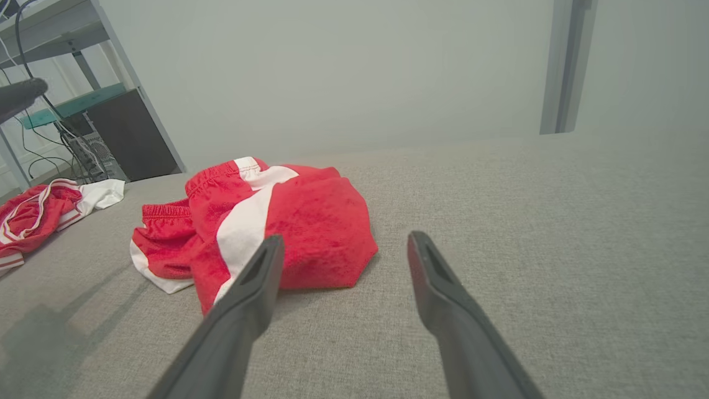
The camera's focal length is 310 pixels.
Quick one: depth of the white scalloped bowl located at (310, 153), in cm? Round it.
not in view

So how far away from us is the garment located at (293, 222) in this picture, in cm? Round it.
21 centimeters

